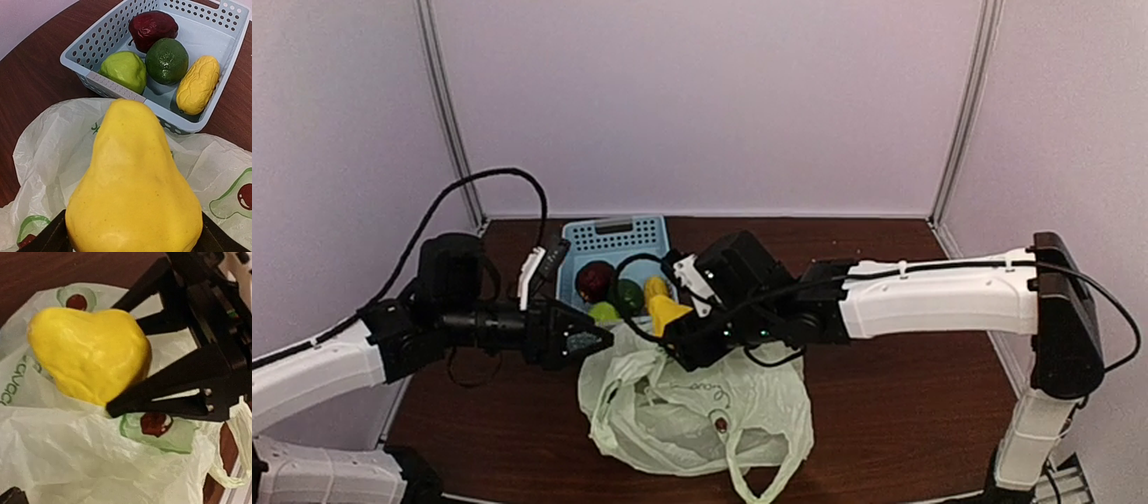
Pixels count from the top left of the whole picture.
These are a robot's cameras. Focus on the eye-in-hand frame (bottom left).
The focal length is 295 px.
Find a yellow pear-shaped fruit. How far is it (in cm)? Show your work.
Position in the image: (89, 353)
Endpoints: (60, 307), (124, 390)
Size in the image = sqrt((124 - 60)**2 + (390 - 307)**2) = 105 px
True size ~ 6.1 cm
Distance from the camera = focal length * true size / size in the image = 295 * 6.1 / 105 = 17.1 cm
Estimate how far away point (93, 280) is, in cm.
48.0
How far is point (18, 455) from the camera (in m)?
0.15
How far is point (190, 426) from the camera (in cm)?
18.1
